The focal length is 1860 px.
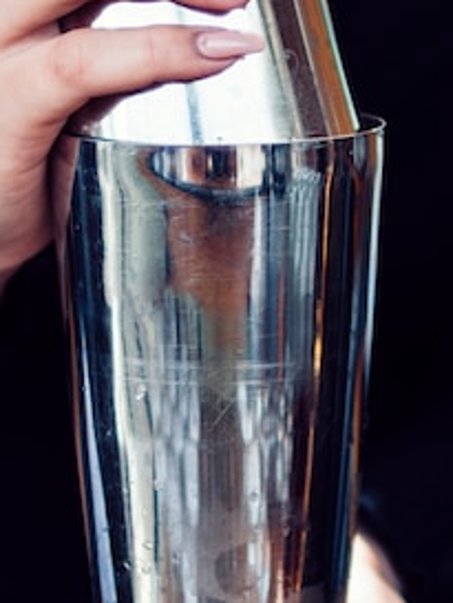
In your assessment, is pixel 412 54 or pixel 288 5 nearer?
pixel 288 5

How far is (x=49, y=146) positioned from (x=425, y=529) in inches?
9.7

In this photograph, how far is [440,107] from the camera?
0.76 meters

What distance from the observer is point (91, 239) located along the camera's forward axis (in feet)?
1.45

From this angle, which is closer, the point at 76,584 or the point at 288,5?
the point at 288,5

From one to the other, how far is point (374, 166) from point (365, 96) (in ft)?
0.99

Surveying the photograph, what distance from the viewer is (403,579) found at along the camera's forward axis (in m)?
0.61

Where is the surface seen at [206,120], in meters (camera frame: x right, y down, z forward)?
(0.00, -0.04, 0.42)

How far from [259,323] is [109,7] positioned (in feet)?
0.27

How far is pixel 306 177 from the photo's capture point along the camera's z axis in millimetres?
426

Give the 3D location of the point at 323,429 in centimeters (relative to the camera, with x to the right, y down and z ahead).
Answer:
(2, 3, 46)

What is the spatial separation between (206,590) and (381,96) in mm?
330

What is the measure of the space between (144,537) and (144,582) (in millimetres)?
13

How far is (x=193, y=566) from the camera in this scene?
0.47 meters

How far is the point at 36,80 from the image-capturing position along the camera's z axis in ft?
1.38

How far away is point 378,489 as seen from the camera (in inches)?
25.1

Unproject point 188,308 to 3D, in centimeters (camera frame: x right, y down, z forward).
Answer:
(-1, 0, 43)

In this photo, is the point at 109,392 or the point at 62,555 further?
the point at 62,555

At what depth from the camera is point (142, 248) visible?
43cm

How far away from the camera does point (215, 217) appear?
425 mm

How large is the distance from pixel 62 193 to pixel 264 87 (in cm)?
6
